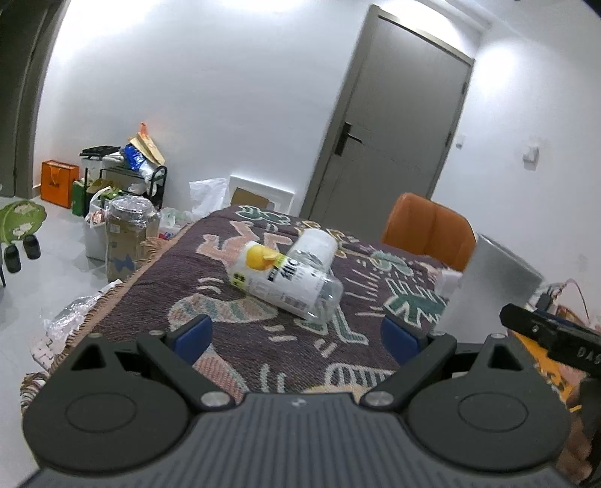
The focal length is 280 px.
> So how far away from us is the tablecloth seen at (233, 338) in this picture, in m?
0.269 metres, roughly.
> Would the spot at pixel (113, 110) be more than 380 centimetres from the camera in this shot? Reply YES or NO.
NO
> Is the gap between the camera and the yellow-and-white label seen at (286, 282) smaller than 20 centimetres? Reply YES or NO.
NO
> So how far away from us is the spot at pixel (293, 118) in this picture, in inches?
I'd say 64.7 inches.
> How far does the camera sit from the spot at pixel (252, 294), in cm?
Roughly 34.3 centimetres.
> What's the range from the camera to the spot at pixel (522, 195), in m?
The spot at pixel (522, 195) sits about 0.989 metres away.
